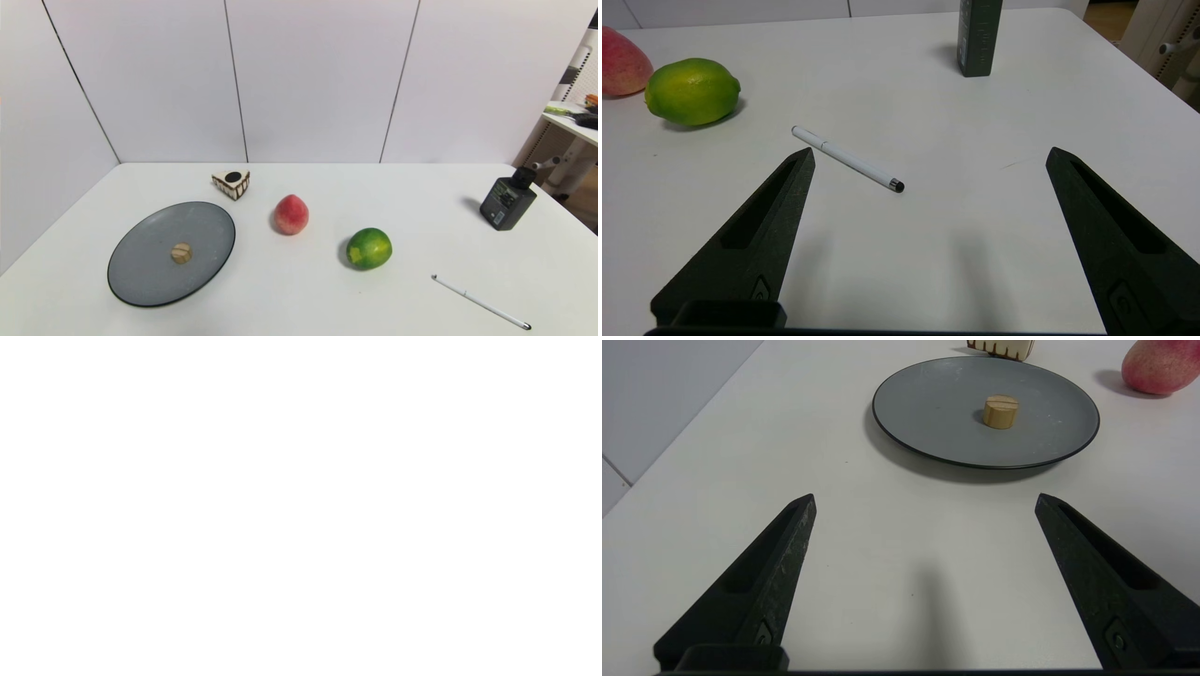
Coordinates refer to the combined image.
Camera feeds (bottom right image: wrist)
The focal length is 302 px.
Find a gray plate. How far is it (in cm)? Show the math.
Location: (929, 433)
Opposite edges: (873, 412), (1098, 412)
Apparent size = 1098 − 873 = 225 px
Physical size ≈ 21.7 cm
Distance = focal length × physical size ÷ apparent size = 302 × 21.7 ÷ 225 = 29.1 cm
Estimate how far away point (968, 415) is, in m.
0.321
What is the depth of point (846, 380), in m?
0.396
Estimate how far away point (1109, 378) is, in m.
0.379
